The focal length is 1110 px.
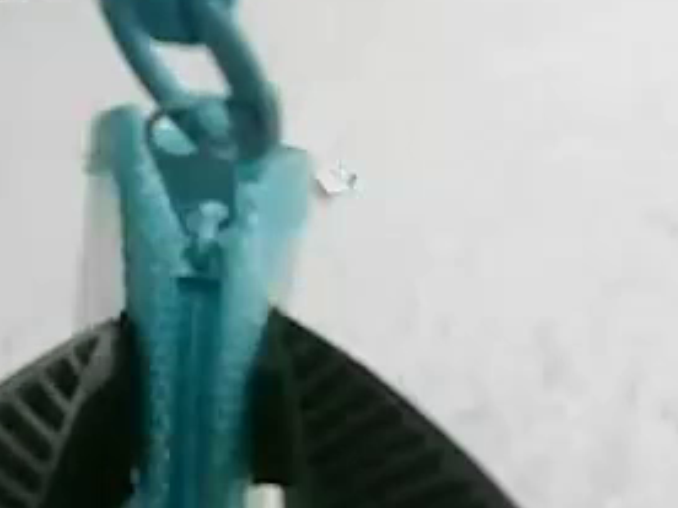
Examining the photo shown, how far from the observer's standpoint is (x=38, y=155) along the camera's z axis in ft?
1.348

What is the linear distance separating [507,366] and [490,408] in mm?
16

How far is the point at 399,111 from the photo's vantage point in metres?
0.417

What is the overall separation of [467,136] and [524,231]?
46mm

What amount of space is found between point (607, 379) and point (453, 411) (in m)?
0.047

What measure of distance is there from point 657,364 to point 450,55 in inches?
5.69

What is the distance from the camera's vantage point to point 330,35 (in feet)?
1.455

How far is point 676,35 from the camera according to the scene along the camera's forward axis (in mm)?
433

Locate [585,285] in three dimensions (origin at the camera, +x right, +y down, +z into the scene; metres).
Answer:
(0.077, 0.009, 0.368)

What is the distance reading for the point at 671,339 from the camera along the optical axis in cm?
35.6

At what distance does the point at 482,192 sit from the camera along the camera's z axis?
392 millimetres

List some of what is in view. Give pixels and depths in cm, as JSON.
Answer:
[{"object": "white counter", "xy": [632, 148], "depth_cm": 40.1}]

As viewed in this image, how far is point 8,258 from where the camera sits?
0.381 meters

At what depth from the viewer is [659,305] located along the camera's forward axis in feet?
1.190

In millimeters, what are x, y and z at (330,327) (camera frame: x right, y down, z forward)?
(-3, 23, 359)
